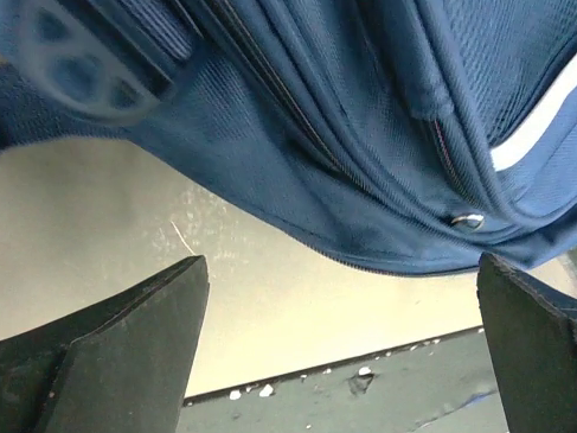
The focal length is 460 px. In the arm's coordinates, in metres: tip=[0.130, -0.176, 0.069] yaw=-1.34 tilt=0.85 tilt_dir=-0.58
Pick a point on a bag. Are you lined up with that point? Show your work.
Bag: at (427, 94)
Spot straight below the gripper: (249, 215)
Error right in the image: about 0.002 m
Error up in the image: about 0.055 m
Image right, in the arm's axes = (cos(yaw), sin(yaw)) = (cos(-1.34), sin(-1.34)) = (0.229, -0.973)
Image up, in the arm's axes = (-sin(yaw), cos(yaw)) = (0.973, 0.229)
Move = error right * image right + error up * image up = 0.002 * (0.229, -0.973) + 0.055 * (0.973, 0.229) = (0.054, 0.011) m
Target = tip + move = (0.130, -0.176) + (0.054, 0.011) = (0.184, -0.165) m
Length of the move = sqrt(0.054^2 + 0.011^2) = 0.055 m
Lined up (within 0.02 m)? 0.055 >= 0.02, so no
